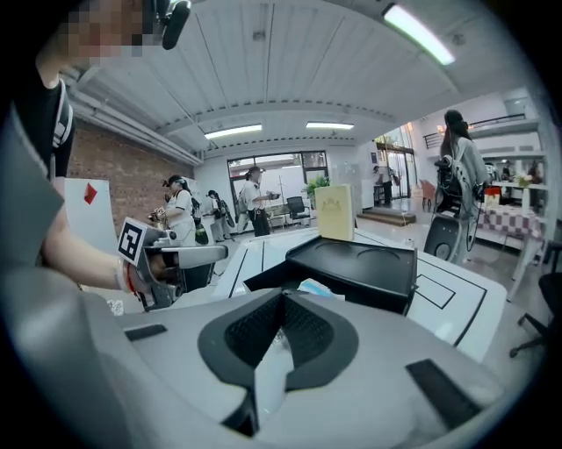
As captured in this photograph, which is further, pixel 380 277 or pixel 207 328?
pixel 380 277

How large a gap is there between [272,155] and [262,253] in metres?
4.51

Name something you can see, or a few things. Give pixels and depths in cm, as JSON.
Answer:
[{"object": "box", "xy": [370, 262], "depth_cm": 21.1}]

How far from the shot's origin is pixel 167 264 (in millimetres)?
175

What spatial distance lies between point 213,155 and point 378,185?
20.184 feet

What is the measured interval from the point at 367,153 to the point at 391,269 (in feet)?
19.87

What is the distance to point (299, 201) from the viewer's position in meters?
3.75

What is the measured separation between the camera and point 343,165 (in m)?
4.04

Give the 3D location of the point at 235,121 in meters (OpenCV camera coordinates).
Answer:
(-1.073, -2.351, 2.609)

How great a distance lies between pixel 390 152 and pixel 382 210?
9.478 ft

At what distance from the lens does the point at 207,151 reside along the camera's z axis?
152.86 inches

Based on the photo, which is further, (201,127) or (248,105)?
(201,127)

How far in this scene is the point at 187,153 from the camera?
289.9 cm

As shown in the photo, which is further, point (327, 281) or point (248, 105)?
point (248, 105)

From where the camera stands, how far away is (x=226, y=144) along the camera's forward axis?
3.73 meters

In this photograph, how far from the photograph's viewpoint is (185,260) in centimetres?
17.7

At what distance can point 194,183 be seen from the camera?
3.47 metres

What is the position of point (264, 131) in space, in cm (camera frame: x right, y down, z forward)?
(-47.3, -255.6, 337.7)
